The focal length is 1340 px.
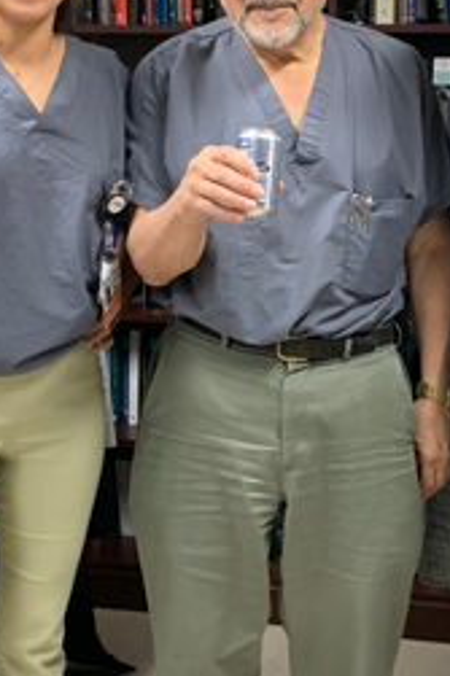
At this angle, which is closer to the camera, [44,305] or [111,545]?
[44,305]

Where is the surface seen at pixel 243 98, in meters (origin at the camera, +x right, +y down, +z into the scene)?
(0.03, -0.34, 1.87)

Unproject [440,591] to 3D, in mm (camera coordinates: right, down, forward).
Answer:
(519, 608, 3226)

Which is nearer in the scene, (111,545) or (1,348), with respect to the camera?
(1,348)

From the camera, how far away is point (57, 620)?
203cm

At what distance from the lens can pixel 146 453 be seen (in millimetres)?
1995

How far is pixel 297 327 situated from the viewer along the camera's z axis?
186 cm

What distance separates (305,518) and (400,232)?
43 centimetres

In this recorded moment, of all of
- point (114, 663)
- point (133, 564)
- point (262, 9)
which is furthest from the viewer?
point (133, 564)

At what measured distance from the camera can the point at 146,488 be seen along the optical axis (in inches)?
78.3

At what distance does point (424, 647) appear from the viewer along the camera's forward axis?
10.5ft

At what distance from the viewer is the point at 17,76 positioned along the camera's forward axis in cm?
183

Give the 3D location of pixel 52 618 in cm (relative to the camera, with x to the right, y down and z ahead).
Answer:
(-26, 42, 201)

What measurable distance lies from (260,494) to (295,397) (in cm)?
16

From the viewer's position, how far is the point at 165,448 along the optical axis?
77.2 inches

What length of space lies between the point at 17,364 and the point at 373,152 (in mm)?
578

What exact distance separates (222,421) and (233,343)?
0.11 meters

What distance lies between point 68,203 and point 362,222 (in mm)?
407

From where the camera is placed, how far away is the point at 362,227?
1.87 meters

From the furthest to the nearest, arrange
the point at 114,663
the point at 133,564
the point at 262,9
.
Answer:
the point at 133,564, the point at 114,663, the point at 262,9

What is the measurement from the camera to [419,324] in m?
2.05

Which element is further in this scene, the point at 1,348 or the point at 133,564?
the point at 133,564

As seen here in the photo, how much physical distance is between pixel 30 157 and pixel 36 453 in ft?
1.40
